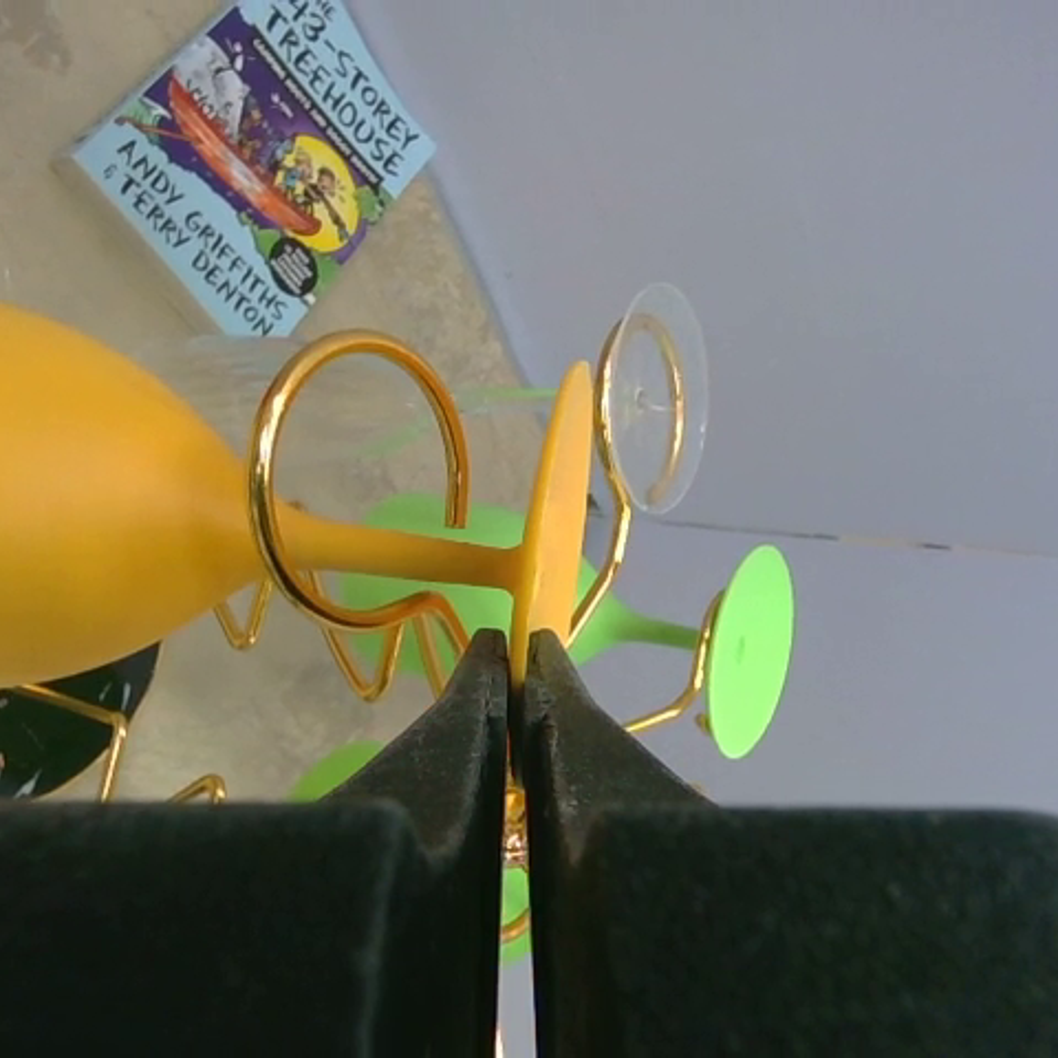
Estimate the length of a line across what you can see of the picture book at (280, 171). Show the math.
True size ≈ 13.2 cm
Edge pixels: (174, 56), (354, 252)
Apparent size = sqrt((354 - 174)^2 + (252 - 56)^2) = 266 px
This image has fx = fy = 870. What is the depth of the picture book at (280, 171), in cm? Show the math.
Distance = focal length * true size / apparent size = 870 * 13.2 / 266 = 43.2 cm
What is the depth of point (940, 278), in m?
0.515
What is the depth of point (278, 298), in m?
0.466
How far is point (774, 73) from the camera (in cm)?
46.2
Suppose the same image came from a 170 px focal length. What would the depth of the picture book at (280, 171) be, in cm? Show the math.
Distance = focal length * true size / apparent size = 170 * 13.2 / 266 = 8.4 cm
